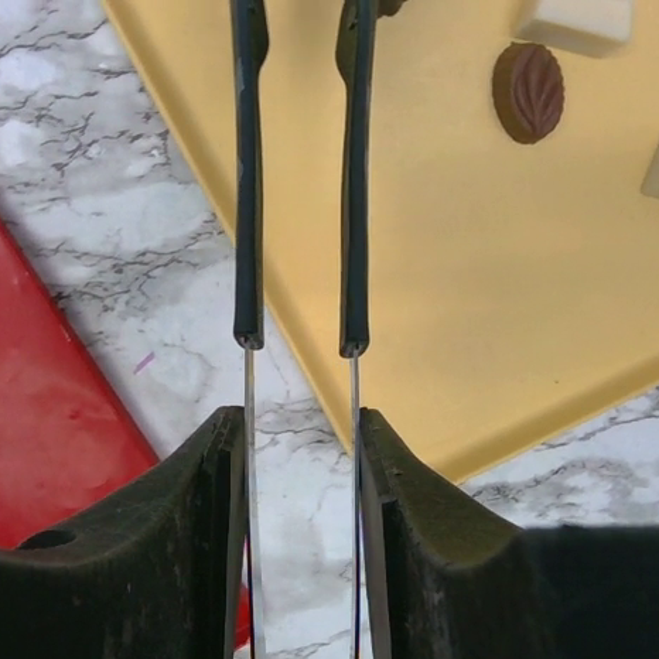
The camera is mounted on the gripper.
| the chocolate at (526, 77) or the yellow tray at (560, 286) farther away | The yellow tray |
